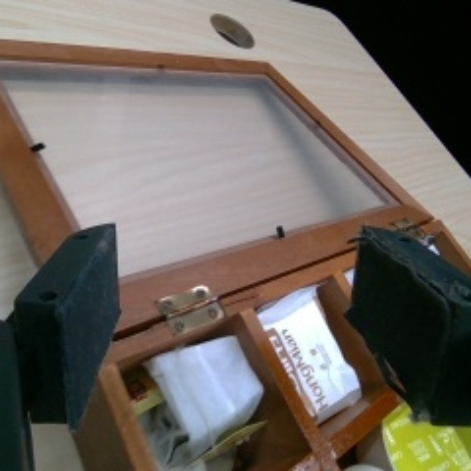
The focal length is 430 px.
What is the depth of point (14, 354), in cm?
6.1
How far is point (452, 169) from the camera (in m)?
0.49
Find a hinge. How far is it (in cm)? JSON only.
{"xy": [191, 309], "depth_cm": 16.2}
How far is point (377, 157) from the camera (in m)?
0.42
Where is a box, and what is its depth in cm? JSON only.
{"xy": [177, 146], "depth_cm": 28.6}
